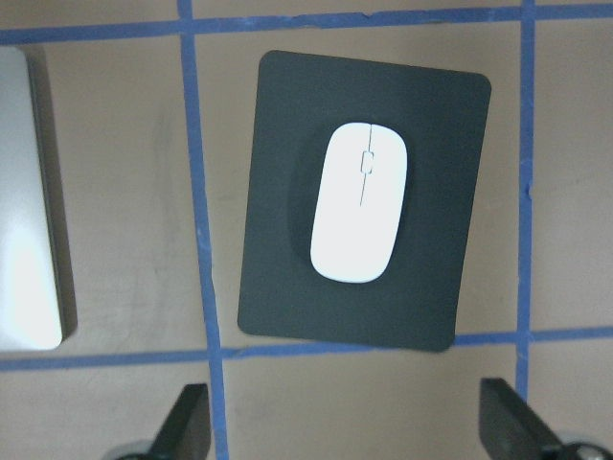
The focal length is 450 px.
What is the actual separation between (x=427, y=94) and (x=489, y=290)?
0.15 metres

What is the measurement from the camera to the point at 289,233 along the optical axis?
0.33 metres

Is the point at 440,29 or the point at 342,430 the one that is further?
the point at 342,430

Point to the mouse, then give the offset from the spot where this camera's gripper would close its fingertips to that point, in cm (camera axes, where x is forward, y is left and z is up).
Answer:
(361, 216), offset (14.8, -2.5, 6.7)

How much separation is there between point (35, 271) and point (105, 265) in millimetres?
48

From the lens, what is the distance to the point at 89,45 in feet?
1.00

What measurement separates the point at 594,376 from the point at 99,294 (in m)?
0.39

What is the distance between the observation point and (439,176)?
32.5cm

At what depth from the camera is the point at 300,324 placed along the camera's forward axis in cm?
33.7

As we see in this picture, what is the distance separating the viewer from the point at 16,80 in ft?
0.99

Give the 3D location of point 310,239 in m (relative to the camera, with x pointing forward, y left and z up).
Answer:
(0.329, -0.002, -0.007)

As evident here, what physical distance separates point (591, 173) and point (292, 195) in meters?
0.22

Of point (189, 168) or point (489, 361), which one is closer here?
point (189, 168)

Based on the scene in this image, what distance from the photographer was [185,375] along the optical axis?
341mm

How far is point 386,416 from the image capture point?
350 millimetres

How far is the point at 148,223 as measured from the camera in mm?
324

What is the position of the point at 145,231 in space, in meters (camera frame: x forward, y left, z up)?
(0.325, 0.119, -0.001)
